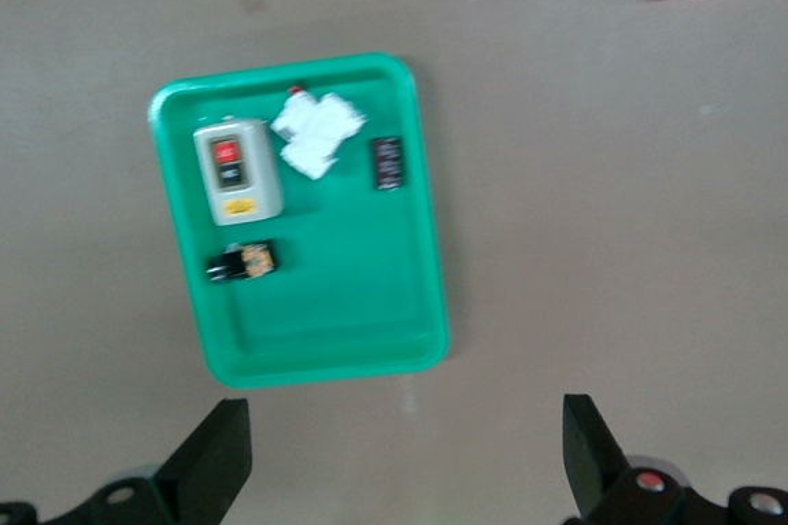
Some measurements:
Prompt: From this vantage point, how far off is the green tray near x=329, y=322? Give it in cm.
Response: 58.7 centimeters.

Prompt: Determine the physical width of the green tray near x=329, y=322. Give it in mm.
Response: 266 millimeters.

